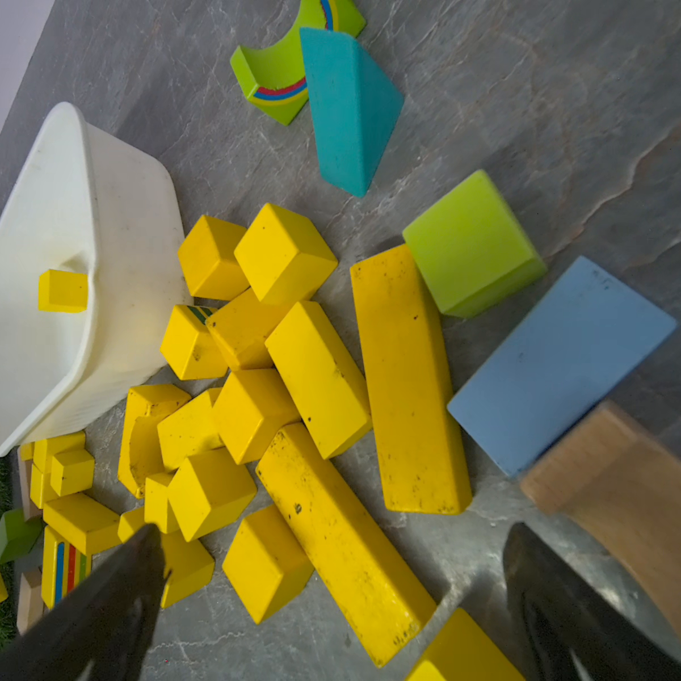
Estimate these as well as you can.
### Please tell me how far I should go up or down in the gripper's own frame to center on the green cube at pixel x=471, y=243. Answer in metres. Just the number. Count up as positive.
0.059

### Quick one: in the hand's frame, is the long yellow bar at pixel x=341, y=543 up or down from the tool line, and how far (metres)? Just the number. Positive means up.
-0.055

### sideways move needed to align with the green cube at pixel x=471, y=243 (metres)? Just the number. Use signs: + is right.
0.041

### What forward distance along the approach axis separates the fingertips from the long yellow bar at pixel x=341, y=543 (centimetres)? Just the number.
4.2

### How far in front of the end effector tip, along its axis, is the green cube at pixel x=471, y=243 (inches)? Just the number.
2.0

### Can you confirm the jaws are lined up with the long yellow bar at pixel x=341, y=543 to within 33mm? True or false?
False

